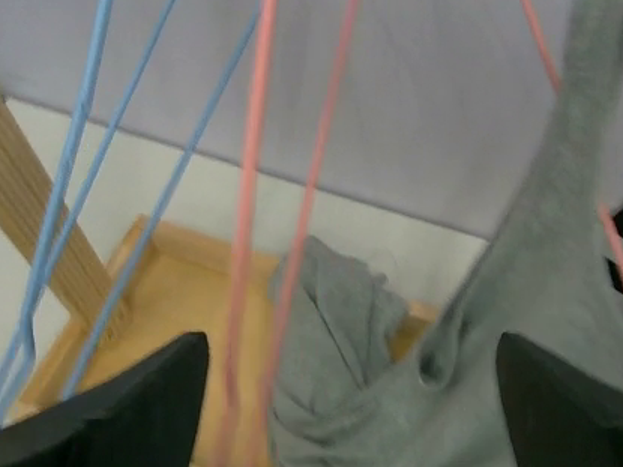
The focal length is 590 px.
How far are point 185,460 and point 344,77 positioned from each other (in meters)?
0.506

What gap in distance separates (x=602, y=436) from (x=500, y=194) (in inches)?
23.15

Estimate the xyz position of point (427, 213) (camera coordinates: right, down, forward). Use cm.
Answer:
(14.1, -2.3, 71.0)

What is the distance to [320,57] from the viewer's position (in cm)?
57.9

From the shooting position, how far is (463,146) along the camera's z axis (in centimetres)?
60.4

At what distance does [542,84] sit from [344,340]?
0.300m

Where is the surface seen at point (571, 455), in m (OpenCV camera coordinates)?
(0.043, 0.037, 0.092)

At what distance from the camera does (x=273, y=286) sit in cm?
60.5

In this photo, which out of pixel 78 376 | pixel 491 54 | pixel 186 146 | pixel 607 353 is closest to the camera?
pixel 607 353

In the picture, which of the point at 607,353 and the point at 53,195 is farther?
the point at 53,195

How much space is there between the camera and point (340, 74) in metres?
0.584

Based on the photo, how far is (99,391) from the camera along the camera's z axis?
0.105m

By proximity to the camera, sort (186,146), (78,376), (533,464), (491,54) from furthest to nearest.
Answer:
(186,146) → (78,376) → (491,54) → (533,464)

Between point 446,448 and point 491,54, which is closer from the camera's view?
point 446,448

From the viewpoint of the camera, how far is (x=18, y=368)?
0.596 m

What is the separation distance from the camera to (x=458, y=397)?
1.313 ft

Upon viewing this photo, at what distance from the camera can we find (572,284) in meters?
0.290

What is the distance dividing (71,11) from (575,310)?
0.595m

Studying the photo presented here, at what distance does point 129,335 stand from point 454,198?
386 millimetres

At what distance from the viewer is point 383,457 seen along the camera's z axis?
19.64 inches

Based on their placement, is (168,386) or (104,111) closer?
(168,386)

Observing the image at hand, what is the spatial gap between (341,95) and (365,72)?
0.042m

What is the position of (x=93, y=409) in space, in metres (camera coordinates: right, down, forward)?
(-0.035, 0.028, 0.096)
